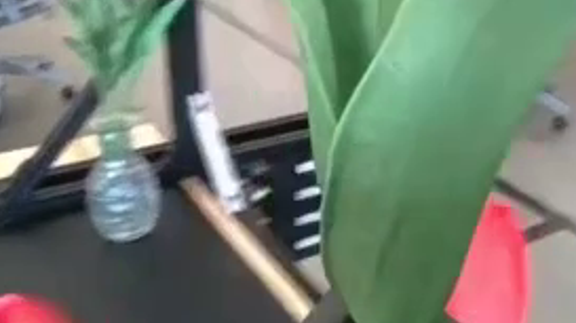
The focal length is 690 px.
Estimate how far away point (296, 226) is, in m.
0.980
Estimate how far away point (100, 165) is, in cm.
71.3
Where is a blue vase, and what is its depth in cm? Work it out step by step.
Pixel: (123, 178)
Edge pixels: (122, 119), (122, 241)
Apparent size = 241 − 119 = 122 px
Physical size ≈ 13.4 cm
Depth = focal length × physical size / apparent size = 690 × 13.4 / 122 = 75.8 cm
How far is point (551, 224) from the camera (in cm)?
228.4
